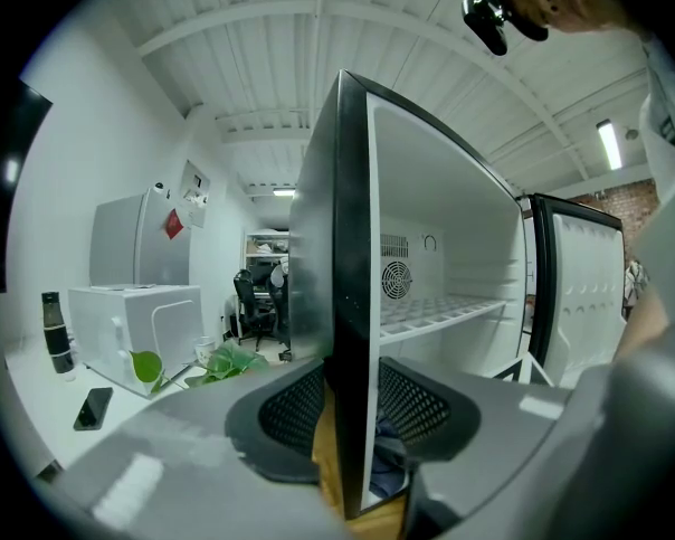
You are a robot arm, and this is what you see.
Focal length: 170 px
Query: What's the distance to point (436, 131) from the camera position?
Result: Around 12.0 cm.
Query: For point (278, 215) and point (348, 121), which is farther from the camera?
Result: Point (278, 215).
Query: How far off is point (215, 173) from whoever took this picture?
Result: Around 175.9 cm.
Query: How far back from the lens is point (345, 255)?
Result: Around 9.5 cm.
Query: depth of point (260, 131)
Result: Around 177.6 cm.
Query: how far is point (215, 173) from point (278, 215) in real life
Result: Around 202.4 cm.
Query: How far does point (348, 121) sit from point (419, 225)?
Result: Around 33.9 cm.
Query: How far is point (419, 225) from where the picture was taken?
Result: Around 37.7 cm.
